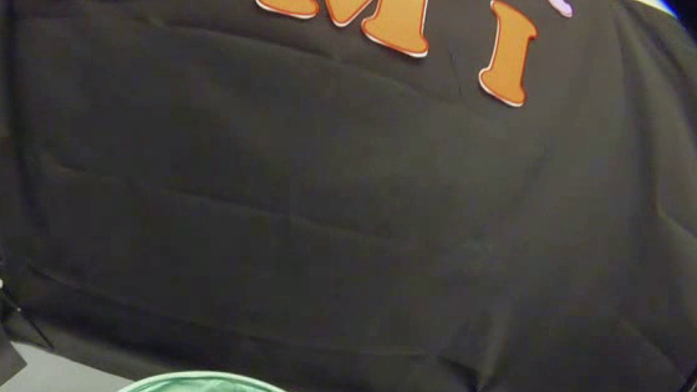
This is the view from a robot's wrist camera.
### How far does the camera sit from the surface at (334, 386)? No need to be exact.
approx. 104 cm

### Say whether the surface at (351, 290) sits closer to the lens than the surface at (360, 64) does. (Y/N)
N

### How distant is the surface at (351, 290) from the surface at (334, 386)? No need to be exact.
approx. 39 cm

